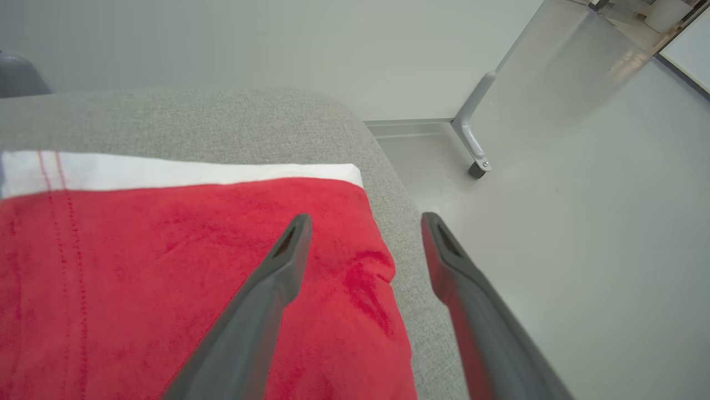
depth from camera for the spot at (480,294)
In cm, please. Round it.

About 7 centimeters.

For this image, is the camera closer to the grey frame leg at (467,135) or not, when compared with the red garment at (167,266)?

No.

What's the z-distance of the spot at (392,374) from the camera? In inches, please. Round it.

About 5 inches.

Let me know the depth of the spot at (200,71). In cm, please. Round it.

About 49 centimeters.

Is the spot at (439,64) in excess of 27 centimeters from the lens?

Yes.

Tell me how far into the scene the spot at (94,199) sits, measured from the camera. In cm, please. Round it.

About 12 centimeters.

